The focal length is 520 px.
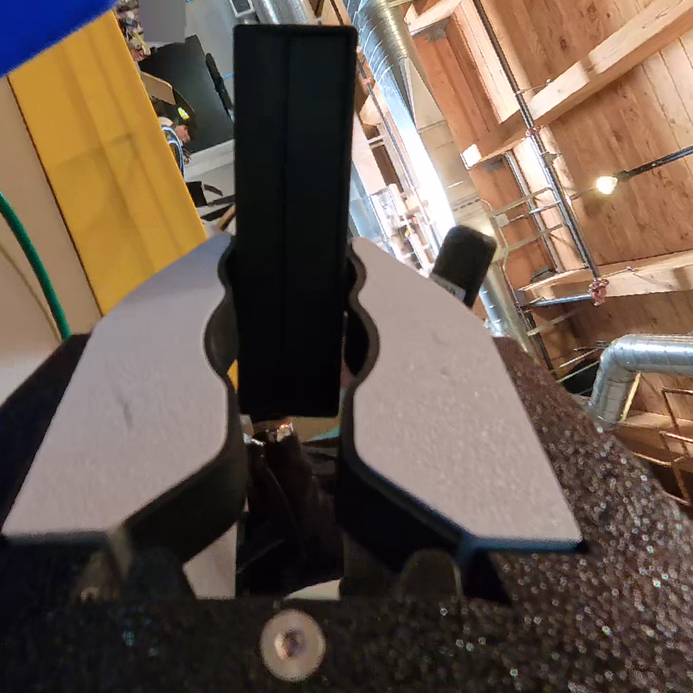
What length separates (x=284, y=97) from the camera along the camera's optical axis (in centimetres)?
9.6

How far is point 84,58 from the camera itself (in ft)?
1.292

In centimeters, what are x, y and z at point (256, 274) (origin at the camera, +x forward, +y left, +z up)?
(11.1, 2.0, 1.6)

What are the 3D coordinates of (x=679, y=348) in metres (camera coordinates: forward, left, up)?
(2.720, -1.572, 0.023)

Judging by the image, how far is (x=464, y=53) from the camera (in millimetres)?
4317

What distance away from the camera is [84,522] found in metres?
0.063

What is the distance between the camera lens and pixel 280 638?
2.14 inches

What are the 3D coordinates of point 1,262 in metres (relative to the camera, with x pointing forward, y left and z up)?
(0.250, 0.179, 0.044)

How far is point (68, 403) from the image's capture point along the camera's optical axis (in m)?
0.077

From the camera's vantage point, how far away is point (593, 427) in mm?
82

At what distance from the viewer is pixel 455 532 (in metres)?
0.068

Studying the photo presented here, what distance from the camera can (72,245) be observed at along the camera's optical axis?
40.2cm
